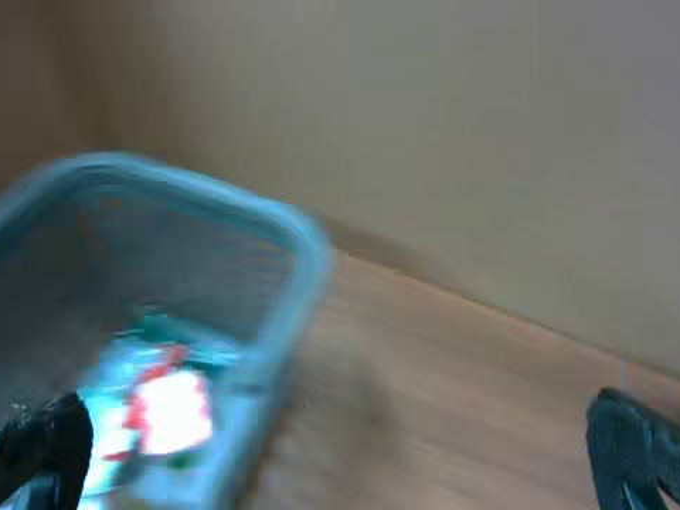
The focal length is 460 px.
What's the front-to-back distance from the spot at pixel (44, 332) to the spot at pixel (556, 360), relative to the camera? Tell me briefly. 9.5 centimetres, approximately.
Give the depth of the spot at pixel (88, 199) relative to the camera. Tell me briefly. 54.9 centimetres.
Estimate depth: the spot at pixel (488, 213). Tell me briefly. The depth is 59.7 centimetres.
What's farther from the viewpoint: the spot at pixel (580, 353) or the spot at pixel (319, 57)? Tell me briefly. The spot at pixel (580, 353) is the farther one.
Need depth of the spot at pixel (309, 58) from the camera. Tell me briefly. About 54.4 centimetres from the camera.
